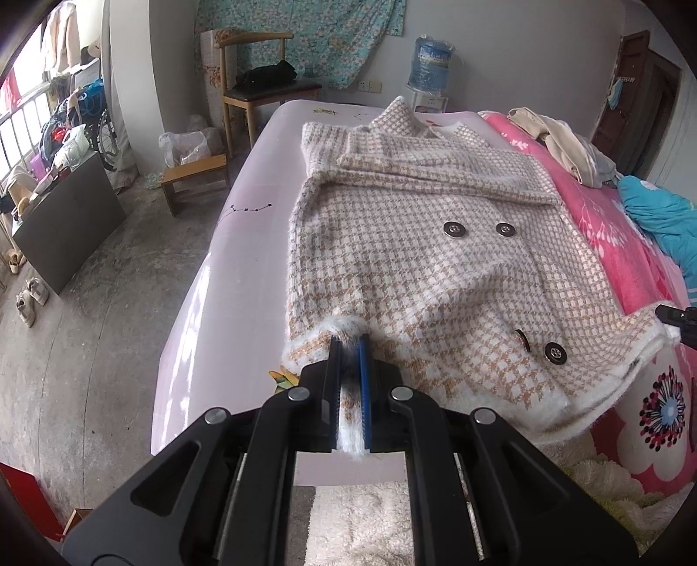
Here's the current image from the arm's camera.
Of the spot at [535, 282] and the spot at [470, 94], nearest the camera position is the spot at [535, 282].
Of the spot at [404, 134] and the spot at [271, 483], nearest the camera position is the spot at [271, 483].
Of the spot at [493, 424] and the spot at [527, 275], nearest the camera position is the spot at [493, 424].
Taking depth into account, the spot at [470, 94] and the spot at [535, 282] are 1998 mm apart.
